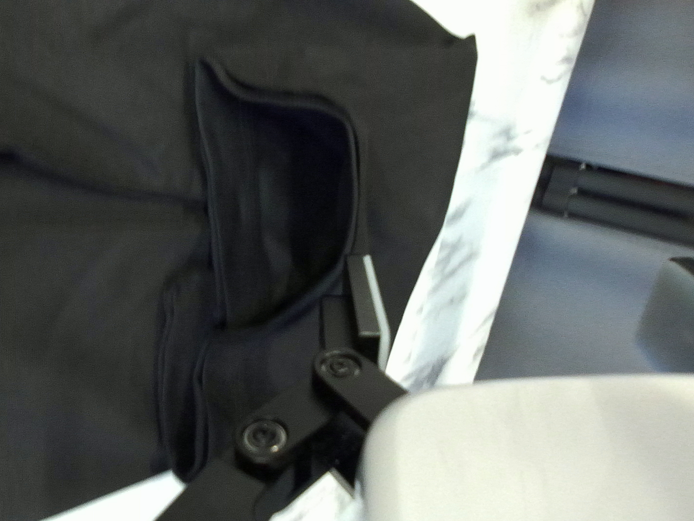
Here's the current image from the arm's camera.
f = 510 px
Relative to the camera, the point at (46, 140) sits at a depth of 0.142 meters.
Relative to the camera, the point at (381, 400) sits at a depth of 0.095 meters.
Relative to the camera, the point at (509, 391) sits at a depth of 0.081 meters.
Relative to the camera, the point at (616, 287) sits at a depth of 0.485 meters.
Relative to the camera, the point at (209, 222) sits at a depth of 0.198 meters.
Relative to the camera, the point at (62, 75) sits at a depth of 0.140 meters.
